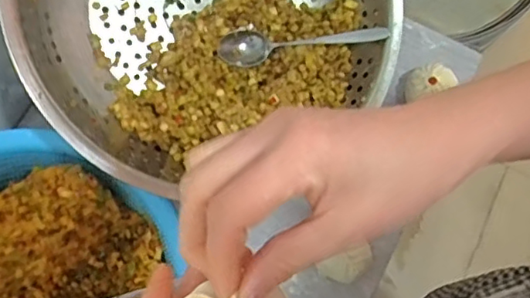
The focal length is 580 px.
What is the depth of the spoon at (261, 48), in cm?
64.9
